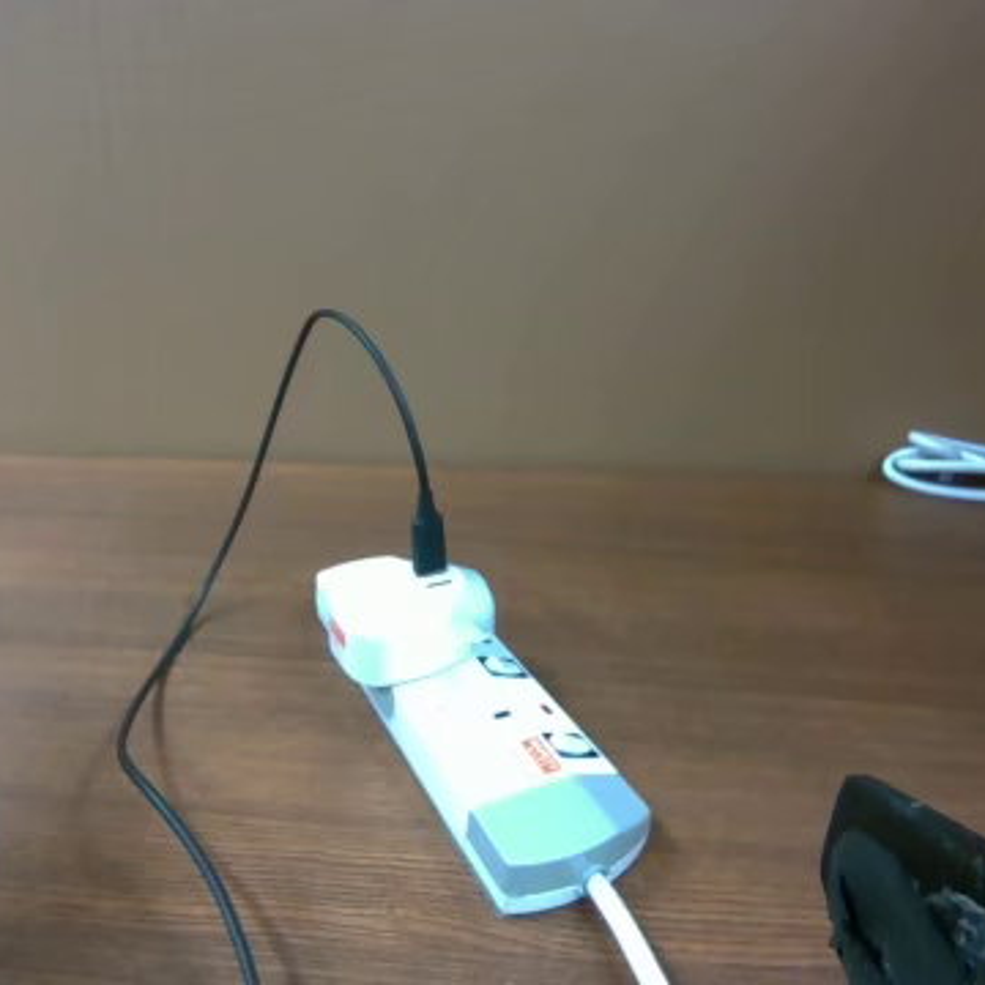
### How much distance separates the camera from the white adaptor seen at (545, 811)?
0.312m, roughly.

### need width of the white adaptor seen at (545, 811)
My estimate is 0.064m.

